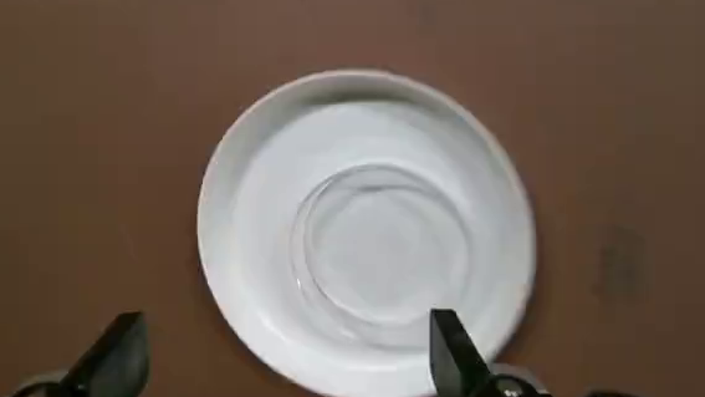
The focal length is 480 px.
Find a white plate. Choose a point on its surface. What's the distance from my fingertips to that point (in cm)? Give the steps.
Where the fingertips would meet: pixel (292, 315), depth: about 15.6 cm
White plate: pixel (362, 207), depth: about 28.0 cm
Ahead = object depth - fingertip depth = 28.0 - 15.6 = 12.4 cm
Right of the fingertips: about 3.4 cm
Down from the fingertips: about -1.9 cm
Distance = sqrt(ahead^2 + right^2 + down^2) = sqrt(12.4^2 + 3.4^2 + (-1.9)^2) = 13.0 cm
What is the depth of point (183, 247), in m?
0.319
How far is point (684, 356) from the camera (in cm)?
24.2
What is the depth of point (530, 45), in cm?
24.8
